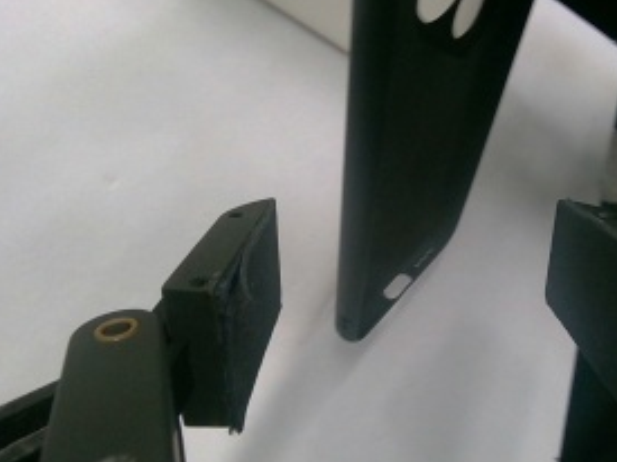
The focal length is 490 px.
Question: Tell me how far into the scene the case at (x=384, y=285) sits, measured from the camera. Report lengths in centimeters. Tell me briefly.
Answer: 19.6 centimeters.

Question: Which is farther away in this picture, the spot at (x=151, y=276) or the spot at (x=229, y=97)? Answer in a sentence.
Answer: It would be the spot at (x=229, y=97).

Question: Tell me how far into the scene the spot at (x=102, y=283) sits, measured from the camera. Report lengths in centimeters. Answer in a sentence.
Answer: The camera is 20.6 centimeters from the spot at (x=102, y=283).

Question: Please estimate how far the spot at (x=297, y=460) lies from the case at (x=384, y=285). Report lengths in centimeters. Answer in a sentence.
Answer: The distance is about 7.7 centimeters.

